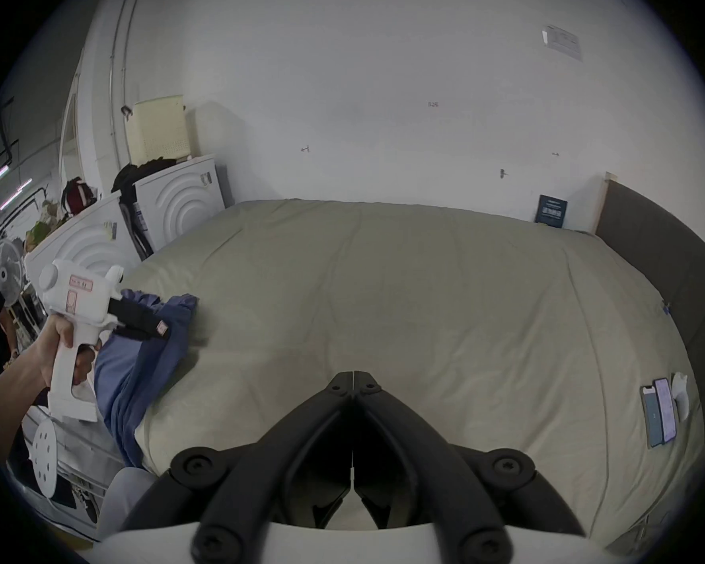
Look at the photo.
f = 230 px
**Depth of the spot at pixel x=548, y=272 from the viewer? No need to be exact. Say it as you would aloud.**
Eighteen inches.

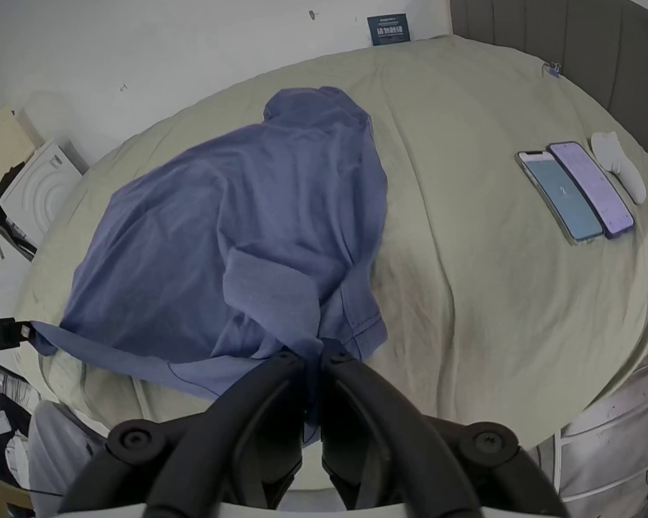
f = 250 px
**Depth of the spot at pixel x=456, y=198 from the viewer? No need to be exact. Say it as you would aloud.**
Nine inches.

